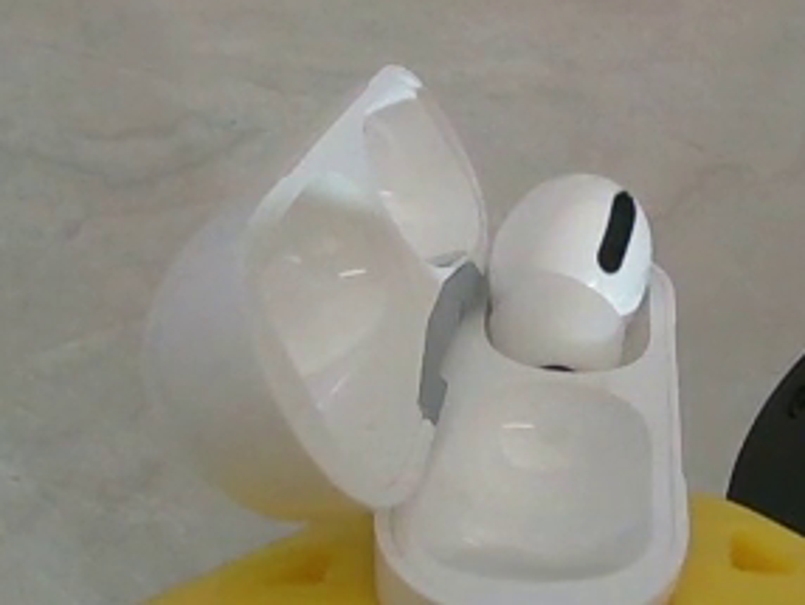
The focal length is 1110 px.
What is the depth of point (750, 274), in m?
0.446
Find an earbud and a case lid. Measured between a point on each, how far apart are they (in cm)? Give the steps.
Earbud: at (575, 246), depth: about 9.8 cm
Case lid: at (308, 310), depth: about 7.6 cm
Offset in the image plane: about 2.0 cm
Depth offset = 9.8 - 7.6 = 2.2 cm
Straight-line distance = sqrt(offset in the image plane^2 + depth offset^2) = sqrt(2.0^2 + 2.2^2) = 3.0 cm
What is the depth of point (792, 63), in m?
0.543
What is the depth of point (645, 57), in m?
0.529
